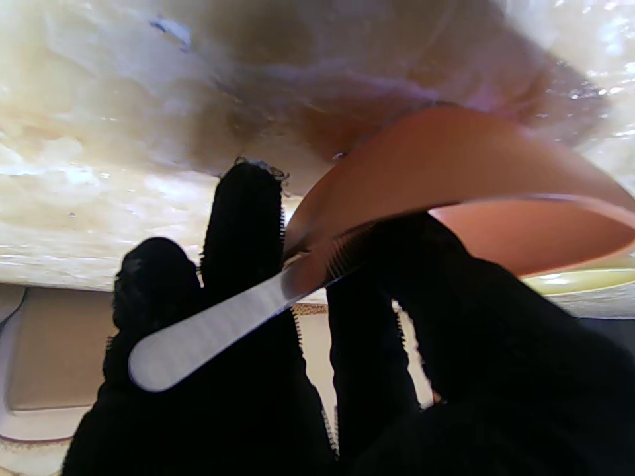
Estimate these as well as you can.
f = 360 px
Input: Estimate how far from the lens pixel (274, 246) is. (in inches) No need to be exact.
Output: About 4 inches
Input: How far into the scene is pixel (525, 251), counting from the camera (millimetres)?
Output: About 129 millimetres
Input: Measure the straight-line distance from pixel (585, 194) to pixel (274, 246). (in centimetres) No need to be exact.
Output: About 7 centimetres
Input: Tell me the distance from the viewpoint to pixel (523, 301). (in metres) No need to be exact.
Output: About 0.06 metres
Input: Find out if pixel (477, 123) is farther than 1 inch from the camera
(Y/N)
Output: Y
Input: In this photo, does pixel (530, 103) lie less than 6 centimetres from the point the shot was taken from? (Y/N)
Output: N
